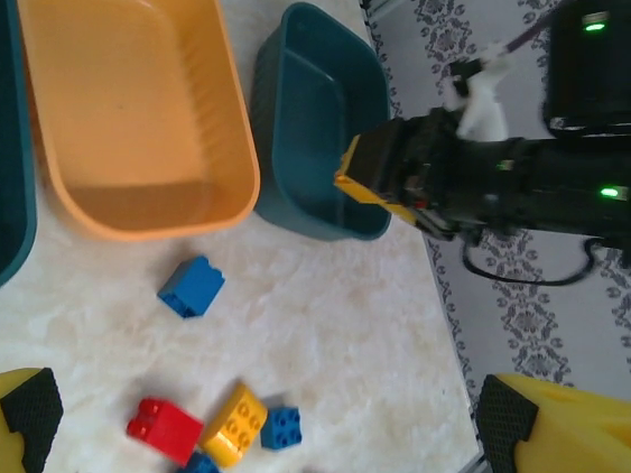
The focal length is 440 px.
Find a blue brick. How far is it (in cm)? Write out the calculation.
Pixel: (188, 293)
Edge pixels: (175, 310), (209, 266)
Apparent span = √((209 - 175)² + (310 - 266)²) = 56 px
Real span ≈ 4.6 cm
Distance from the camera = focal length · real span / apparent span = 440 · 4.6 / 56 = 36.1 cm
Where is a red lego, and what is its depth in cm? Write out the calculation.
Pixel: (161, 425)
Edge pixels: (138, 411), (194, 445)
Apparent span = √((194 - 138)² + (445 - 411)²) = 66 px
Real span ≈ 4.7 cm
Distance from the camera = focal length · real span / apparent span = 440 · 4.7 / 66 = 31.3 cm
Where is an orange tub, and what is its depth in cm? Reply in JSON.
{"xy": [149, 156], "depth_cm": 37.9}
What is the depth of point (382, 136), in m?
0.324
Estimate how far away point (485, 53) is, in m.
0.309
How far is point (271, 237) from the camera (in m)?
0.448
